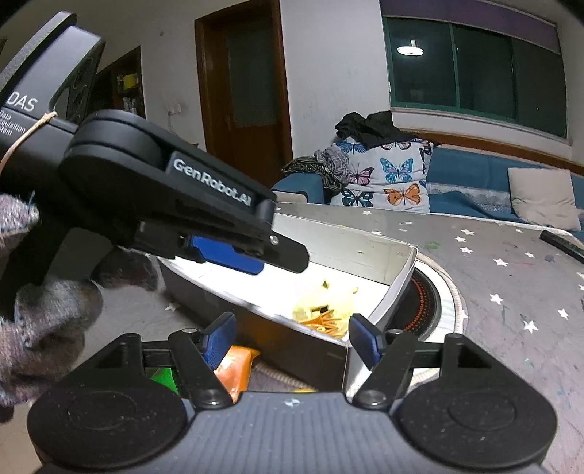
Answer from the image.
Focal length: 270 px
Q1. Range to the surface at <188, 306> in millimeters? Leave out the unit.
A1. 333

Q2. Ranking the surface at <454, 362> and the surface at <122, 72> by distance from the camera, which comes out farther?
A2. surface at <122, 72>

Q3. Tell me if the surface at <391, 384> is beyond 40 mm from the camera.
A3. yes

Q4. What's the depth of the surface at <317, 318> in this frame in millimeters? Leave out the unit.
A4. 256

